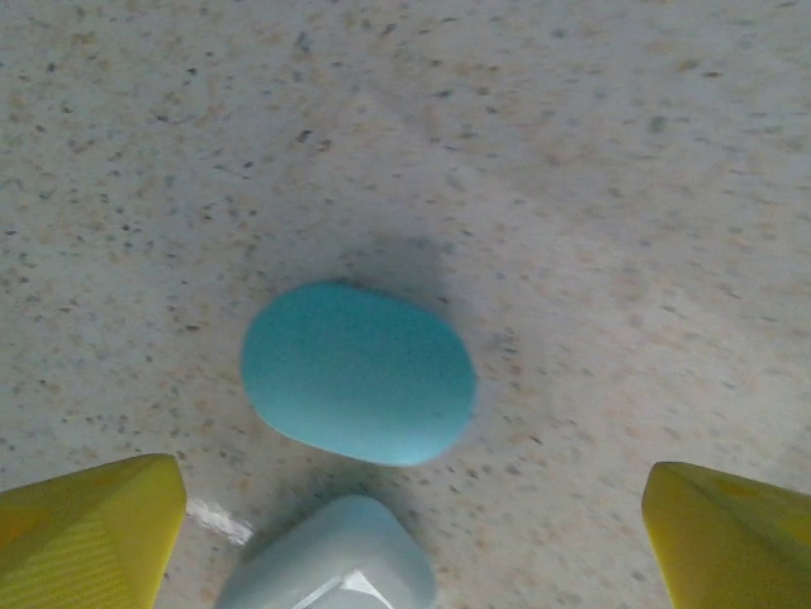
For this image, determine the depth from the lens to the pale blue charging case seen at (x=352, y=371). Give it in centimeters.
Its depth is about 12.1 centimeters.
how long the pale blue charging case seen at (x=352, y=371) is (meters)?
Roughly 0.059 meters at its longest.
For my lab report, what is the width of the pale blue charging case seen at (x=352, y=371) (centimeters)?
About 4.1 centimeters, judging by the image.
